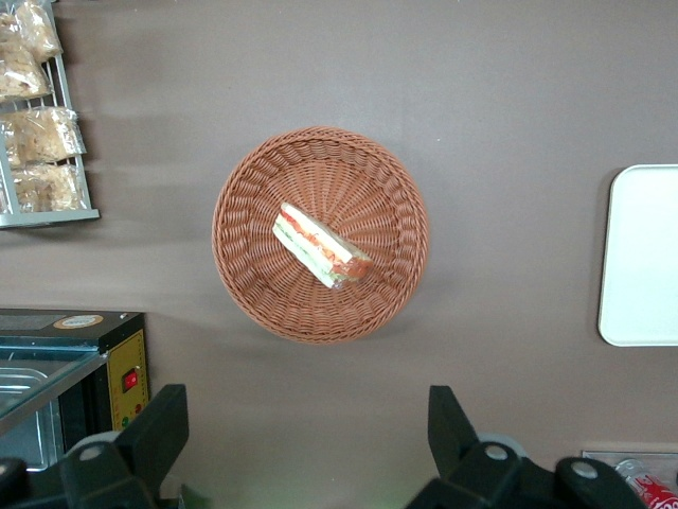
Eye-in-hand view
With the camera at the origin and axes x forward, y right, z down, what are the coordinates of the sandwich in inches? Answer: (20.0, -1.0, -0.6)
